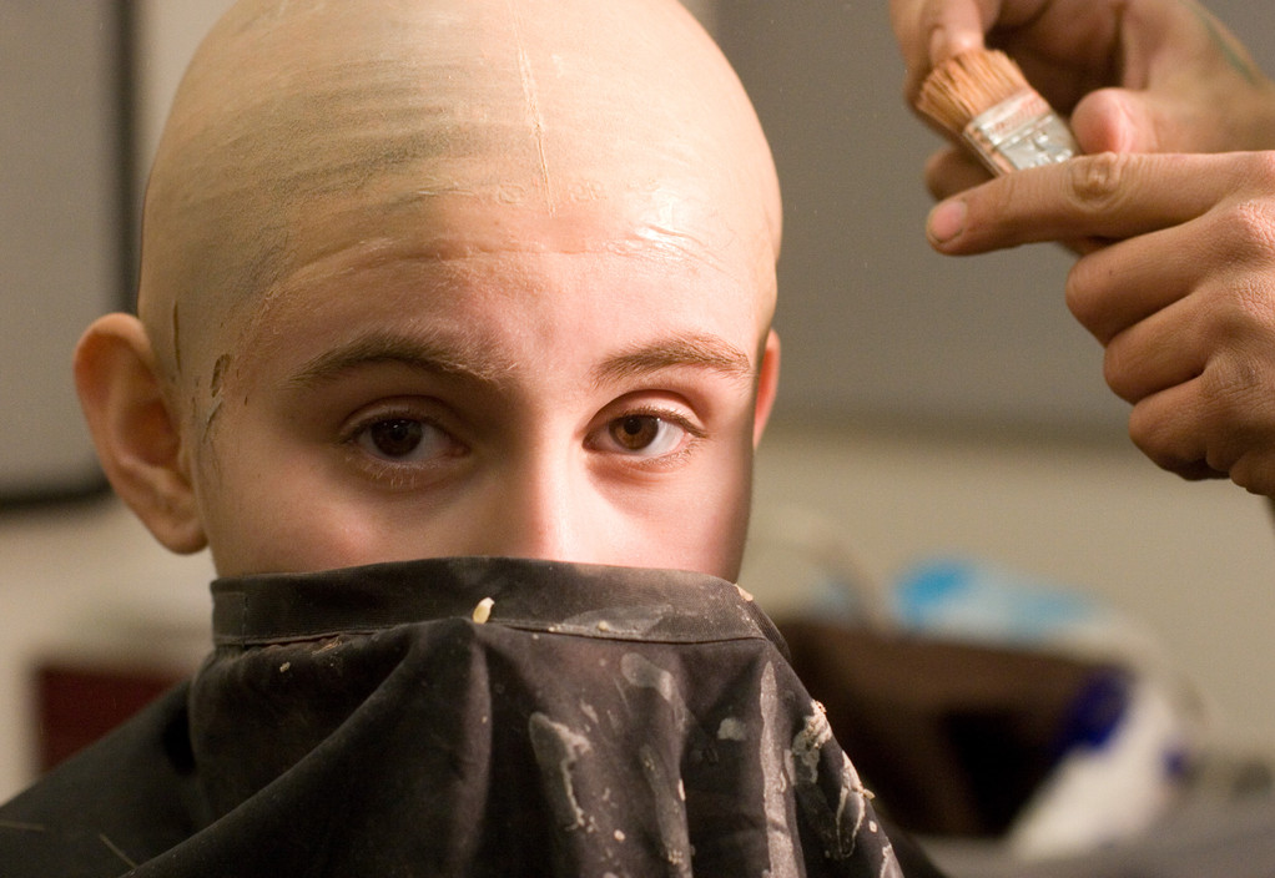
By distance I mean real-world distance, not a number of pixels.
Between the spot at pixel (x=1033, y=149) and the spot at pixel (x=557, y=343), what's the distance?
Approx. 150 millimetres.

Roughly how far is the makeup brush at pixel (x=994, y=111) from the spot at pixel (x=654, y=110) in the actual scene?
Approx. 98 millimetres.

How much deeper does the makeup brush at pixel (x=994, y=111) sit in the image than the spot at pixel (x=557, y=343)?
Approx. 67 millimetres.

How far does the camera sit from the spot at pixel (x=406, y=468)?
Approx. 439 millimetres.

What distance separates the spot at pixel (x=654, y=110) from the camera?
Approx. 450 millimetres.

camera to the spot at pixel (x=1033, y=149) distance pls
Approx. 493 millimetres.

